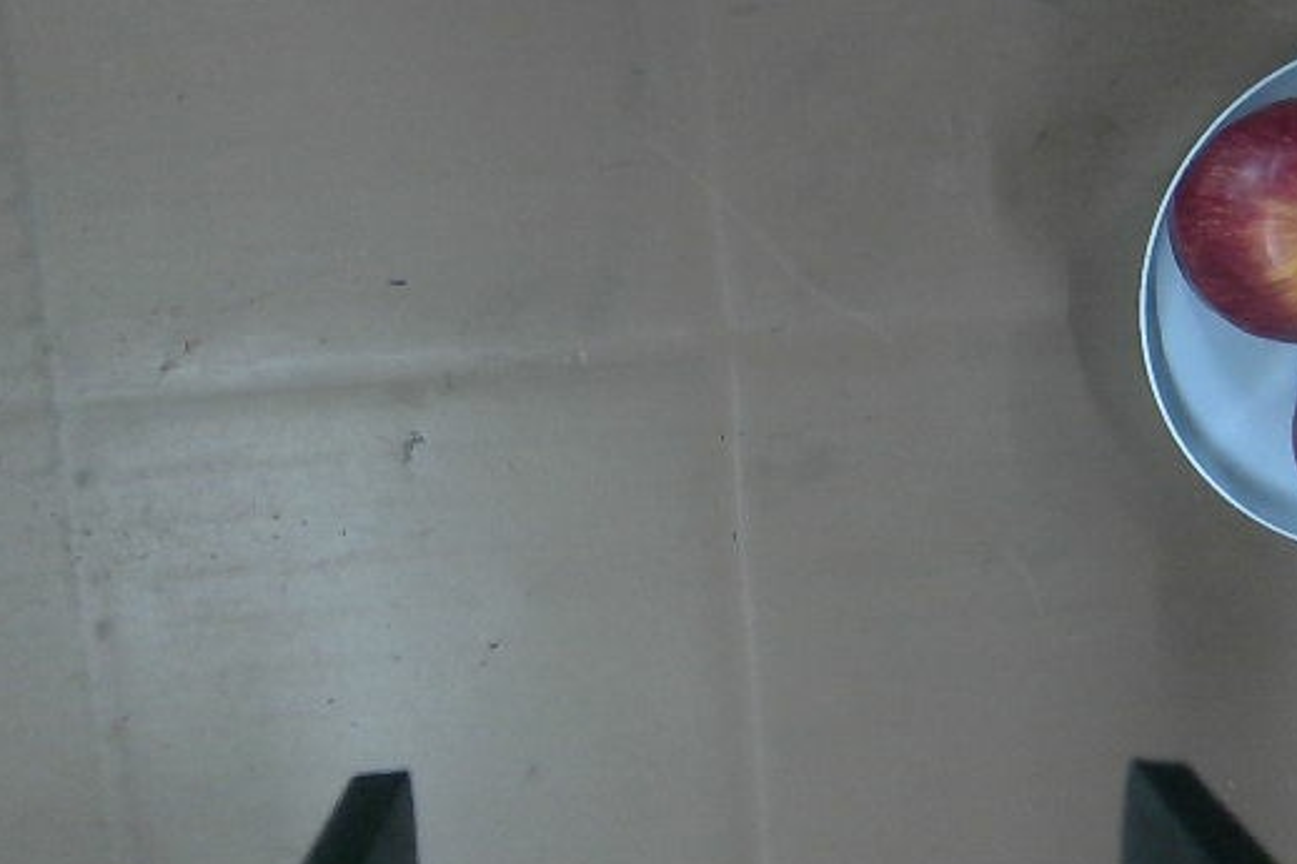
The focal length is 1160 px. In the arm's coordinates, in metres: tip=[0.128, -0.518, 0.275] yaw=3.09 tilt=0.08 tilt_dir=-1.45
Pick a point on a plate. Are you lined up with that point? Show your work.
Plate: at (1225, 386)
Where the gripper would land: (721, 506)
Gap right in the picture ≈ 0.181 m
Gap up in the picture ≈ 0.040 m
Picture right, in the arm's axes = (cos(yaw), sin(yaw)) = (cos(3.09), sin(3.09)) = (-0.999, 0.052)
Picture up, in the arm's axes = (-sin(yaw), cos(yaw)) = (-0.052, -0.999)
Move = gap right × picture right + gap up × picture up = 0.181 × (-0.999, 0.052) + 0.040 × (-0.052, -0.999) = (-0.183, -0.031) m
Goal = tip + move = (0.128, -0.518) + (-0.183, -0.031) = (-0.055, -0.549) m
Distance to move = √((-0.183)² + (-0.031)²) = 0.186 m
Lined up (within 0.02 m)? 0.186 ≥ 0.02, so no
